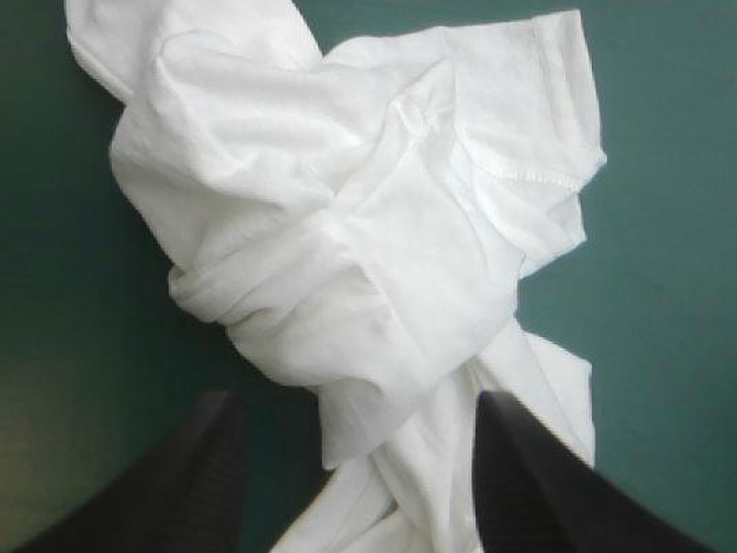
Q: In this image, is the spot at 562,29 over 40 cm away from the camera? Answer yes or no.
A: no
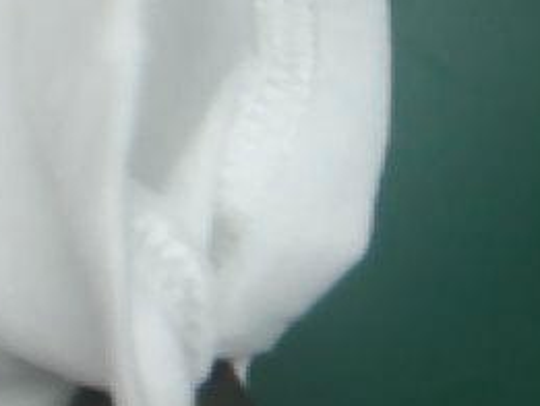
Q: In this image, is the spot at 468,27 over 8 cm away from the camera? Answer yes or no.
A: yes
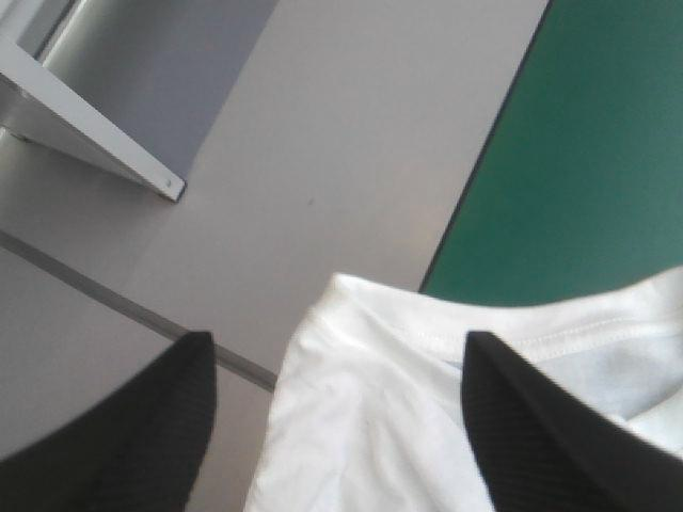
Q: In this image, is the spot at 524,170 over 20 cm away from the camera? Answer yes or no.
A: yes
